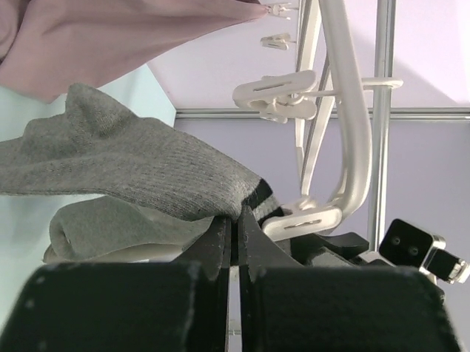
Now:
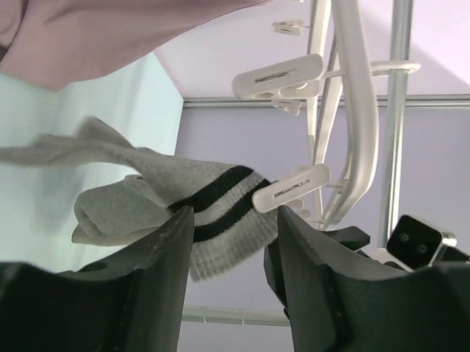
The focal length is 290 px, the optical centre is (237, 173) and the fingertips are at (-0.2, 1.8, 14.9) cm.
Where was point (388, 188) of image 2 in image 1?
[375, 199]
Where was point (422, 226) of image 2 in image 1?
[413, 230]
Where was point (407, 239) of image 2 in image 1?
[399, 242]
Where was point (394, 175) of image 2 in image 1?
[380, 185]
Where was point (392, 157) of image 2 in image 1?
[378, 167]
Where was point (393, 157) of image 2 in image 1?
[379, 167]
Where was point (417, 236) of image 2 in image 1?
[408, 239]
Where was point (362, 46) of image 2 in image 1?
[353, 61]
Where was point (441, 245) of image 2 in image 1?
[432, 247]
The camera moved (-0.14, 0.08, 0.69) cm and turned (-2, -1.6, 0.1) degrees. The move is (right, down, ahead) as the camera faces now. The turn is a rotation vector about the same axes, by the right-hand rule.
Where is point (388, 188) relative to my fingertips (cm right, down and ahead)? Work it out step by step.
Match in image 1: (375, 199)
Lens distortion: small
With the camera's turn undone = (375, 199) rotated by (2, 1.6, -0.1) degrees = (385, 189)
Parallax in x = 385 - 388 = -3 px, too small to triangulate
Depth ~ 34.6 cm
Right of the camera ~ 18.2 cm
Down from the camera ~ 1.8 cm
Offset = (right, down, depth) - fingertips = (18.2, 1.8, 34.6) - (-0.2, 1.8, 14.9) = (18.4, 0.0, 19.7) cm
If I closed now, would that point be between the fingertips? no
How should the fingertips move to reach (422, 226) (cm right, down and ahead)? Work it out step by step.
Match in image 1: (413, 230)
Lens distortion: small
With the camera's turn undone = (413, 230) rotated by (2, 1.6, -0.1) degrees = (423, 220)
Parallax in y = 220 - 226 = -6 px, too small to triangulate
Depth ~ 23.2 cm
Right of the camera ~ 15.1 cm
Down from the camera ~ 4.4 cm
Offset = (right, down, depth) - fingertips = (15.1, 4.4, 23.2) - (-0.2, 1.8, 14.9) = (15.3, 2.6, 8.3) cm
If I closed now, would that point be between the fingertips? no
